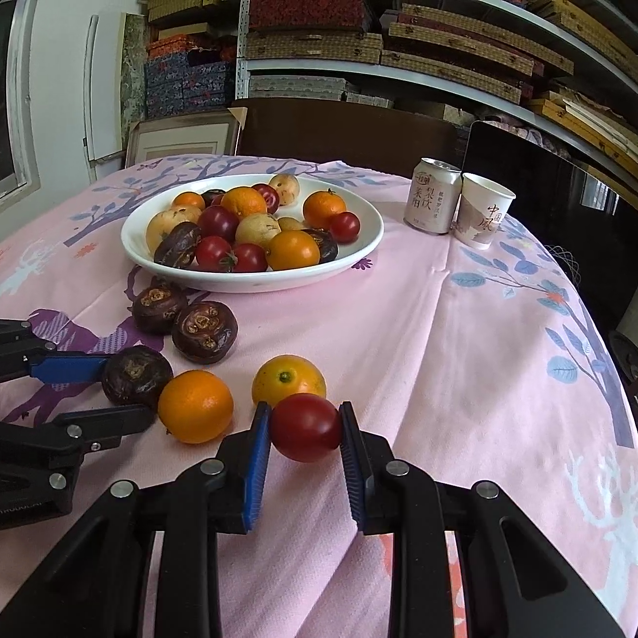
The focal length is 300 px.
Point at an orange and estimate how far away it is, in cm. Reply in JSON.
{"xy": [196, 402], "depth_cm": 13.2}
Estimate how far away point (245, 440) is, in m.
0.096
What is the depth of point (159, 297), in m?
0.188
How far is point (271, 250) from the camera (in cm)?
20.3
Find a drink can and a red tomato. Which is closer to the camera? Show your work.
Drink can: pixel (436, 187), depth ≈ 30.2 cm
Red tomato: pixel (305, 426), depth ≈ 10.7 cm
Depths: 10.7 < 30.2
Answer: red tomato
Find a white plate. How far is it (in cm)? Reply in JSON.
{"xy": [133, 231], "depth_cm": 24.2}
